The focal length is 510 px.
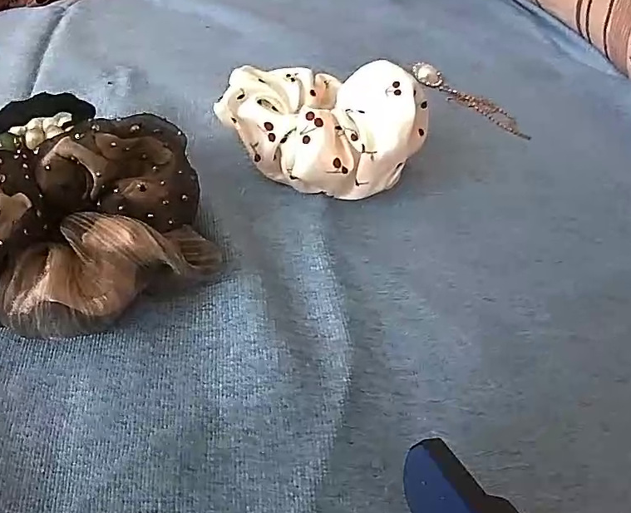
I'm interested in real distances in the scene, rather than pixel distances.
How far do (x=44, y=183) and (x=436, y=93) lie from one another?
22.7 cm

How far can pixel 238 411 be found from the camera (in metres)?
0.146

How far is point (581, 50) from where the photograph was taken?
38.8 centimetres

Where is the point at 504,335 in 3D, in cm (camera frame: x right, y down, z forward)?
(7.1, 2.7, 17.9)

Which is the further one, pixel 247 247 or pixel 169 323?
pixel 247 247

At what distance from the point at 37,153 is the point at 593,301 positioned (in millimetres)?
227

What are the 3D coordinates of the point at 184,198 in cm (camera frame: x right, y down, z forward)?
(-4.5, -2.1, 17.4)

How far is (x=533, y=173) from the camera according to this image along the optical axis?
25.2cm

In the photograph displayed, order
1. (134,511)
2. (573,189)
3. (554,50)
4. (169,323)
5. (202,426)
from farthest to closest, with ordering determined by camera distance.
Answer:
(554,50), (573,189), (169,323), (202,426), (134,511)

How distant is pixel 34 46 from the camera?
299mm

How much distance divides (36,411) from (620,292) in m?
0.241

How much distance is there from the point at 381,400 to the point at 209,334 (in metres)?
0.060

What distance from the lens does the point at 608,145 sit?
29.1 centimetres

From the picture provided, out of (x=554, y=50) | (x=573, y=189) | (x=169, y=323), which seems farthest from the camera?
(x=554, y=50)

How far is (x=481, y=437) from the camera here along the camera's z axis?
0.150 metres

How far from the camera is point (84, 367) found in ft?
0.490

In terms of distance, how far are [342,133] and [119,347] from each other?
4.41 inches

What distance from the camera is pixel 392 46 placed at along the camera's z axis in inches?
13.05

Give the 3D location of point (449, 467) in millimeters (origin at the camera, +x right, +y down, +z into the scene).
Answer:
(29, 41, 95)

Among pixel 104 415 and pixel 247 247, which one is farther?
pixel 247 247

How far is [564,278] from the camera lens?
8.01 inches

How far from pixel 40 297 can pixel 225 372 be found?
6.3 centimetres

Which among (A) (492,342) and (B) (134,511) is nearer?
(B) (134,511)
